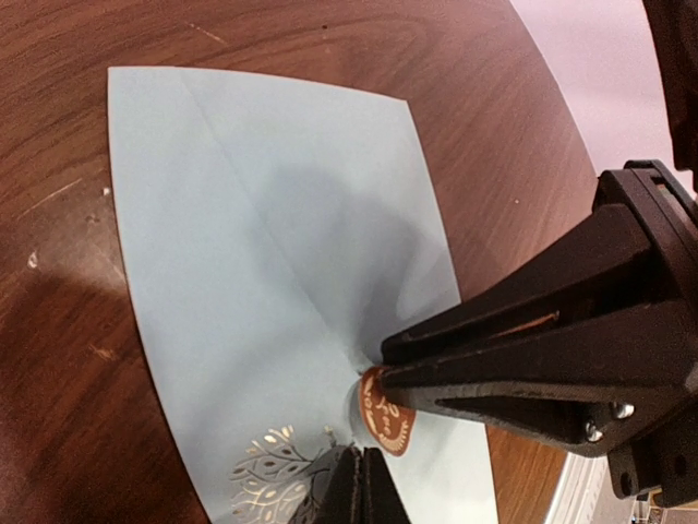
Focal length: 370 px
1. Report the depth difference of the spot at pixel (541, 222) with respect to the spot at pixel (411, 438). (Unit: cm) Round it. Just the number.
10
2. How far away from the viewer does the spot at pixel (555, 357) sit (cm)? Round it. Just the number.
7
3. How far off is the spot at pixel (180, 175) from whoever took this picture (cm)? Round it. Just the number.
8
